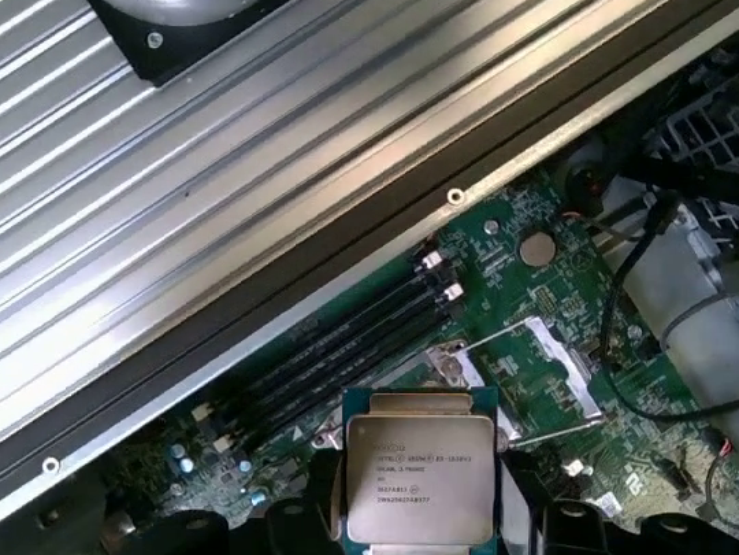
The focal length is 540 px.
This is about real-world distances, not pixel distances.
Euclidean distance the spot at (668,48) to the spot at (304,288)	12.5 cm
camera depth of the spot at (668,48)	15.4 cm
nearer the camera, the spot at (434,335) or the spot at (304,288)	The spot at (304,288)
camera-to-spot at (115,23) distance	32.6 cm
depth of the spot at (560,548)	8.5 cm
